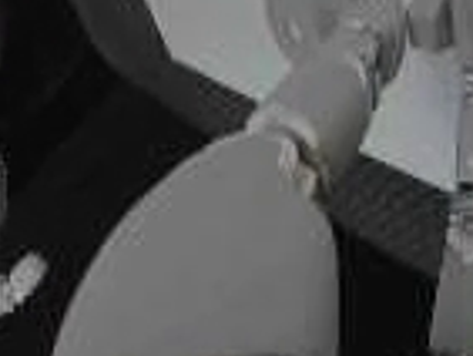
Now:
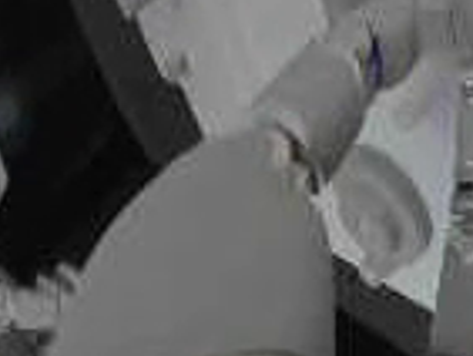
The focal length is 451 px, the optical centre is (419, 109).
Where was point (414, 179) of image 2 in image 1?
out of view
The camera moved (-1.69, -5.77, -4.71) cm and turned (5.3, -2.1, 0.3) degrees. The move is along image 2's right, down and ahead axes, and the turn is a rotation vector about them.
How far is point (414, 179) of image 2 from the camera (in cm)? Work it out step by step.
Same point in image 1: out of view, so can't triangulate
Depth ≈ 21.7 cm
